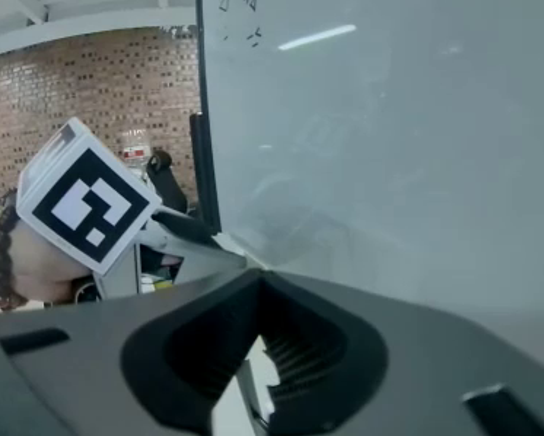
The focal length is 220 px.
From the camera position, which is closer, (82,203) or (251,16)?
(82,203)

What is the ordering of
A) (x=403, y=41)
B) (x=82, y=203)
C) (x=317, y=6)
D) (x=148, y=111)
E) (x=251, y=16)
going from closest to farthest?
(x=403, y=41) → (x=317, y=6) → (x=82, y=203) → (x=251, y=16) → (x=148, y=111)

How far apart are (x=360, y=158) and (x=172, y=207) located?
82.62 inches

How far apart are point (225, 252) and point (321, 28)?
20.3cm

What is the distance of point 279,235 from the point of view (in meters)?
0.195

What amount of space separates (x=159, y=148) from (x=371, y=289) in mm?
2389

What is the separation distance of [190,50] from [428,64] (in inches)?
102.50

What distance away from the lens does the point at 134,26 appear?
4.881 ft

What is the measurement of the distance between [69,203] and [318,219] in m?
0.161

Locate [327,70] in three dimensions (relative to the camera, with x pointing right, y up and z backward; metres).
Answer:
(0.033, 0.083, -0.106)

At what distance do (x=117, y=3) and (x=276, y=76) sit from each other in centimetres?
301.2

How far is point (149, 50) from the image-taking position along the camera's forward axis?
1.654 meters

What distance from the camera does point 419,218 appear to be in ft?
0.317

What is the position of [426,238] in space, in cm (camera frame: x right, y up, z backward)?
(7.3, -1.3, -9.6)

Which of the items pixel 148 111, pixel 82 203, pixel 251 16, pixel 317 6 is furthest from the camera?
pixel 148 111

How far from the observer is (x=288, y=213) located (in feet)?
0.579

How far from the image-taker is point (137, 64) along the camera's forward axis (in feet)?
5.480

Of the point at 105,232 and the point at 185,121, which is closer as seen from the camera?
the point at 105,232

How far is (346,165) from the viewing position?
0.120 m

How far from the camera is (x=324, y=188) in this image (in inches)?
5.46

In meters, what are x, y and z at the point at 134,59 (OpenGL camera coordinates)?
(-1.450, 1.561, -1.635)

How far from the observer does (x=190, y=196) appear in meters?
2.316
